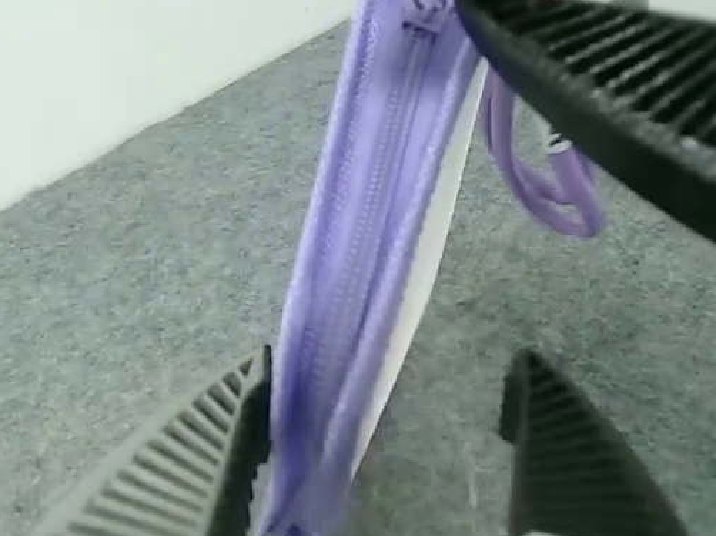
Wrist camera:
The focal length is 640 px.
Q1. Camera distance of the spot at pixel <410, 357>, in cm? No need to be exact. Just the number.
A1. 34

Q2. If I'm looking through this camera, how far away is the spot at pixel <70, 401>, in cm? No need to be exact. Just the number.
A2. 32

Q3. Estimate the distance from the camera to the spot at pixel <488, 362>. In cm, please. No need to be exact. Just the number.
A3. 33

